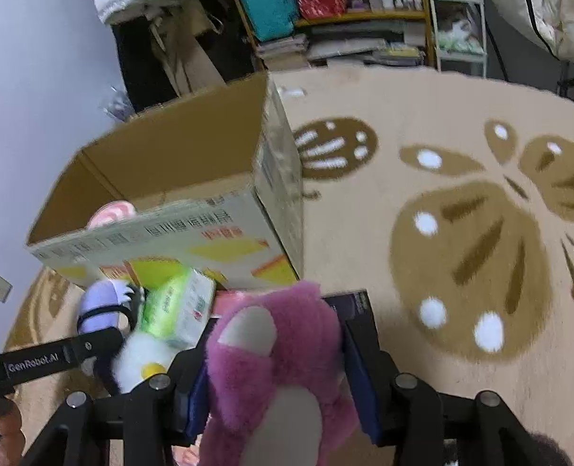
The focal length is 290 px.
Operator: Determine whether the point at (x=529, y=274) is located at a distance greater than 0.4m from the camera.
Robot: Nope
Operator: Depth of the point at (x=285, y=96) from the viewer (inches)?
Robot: Measured from the camera, the point at (x=285, y=96) is 16.3in away.
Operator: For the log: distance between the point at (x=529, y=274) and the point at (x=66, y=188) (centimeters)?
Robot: The distance separating the point at (x=529, y=274) and the point at (x=66, y=188) is roughly 44.6cm.
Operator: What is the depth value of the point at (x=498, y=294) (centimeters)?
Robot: The depth of the point at (x=498, y=294) is 16.9cm.
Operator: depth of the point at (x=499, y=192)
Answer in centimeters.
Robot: Measured from the camera, the point at (x=499, y=192) is 21.7cm away.
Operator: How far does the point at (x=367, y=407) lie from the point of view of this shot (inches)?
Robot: The depth of the point at (x=367, y=407) is 2.6in.
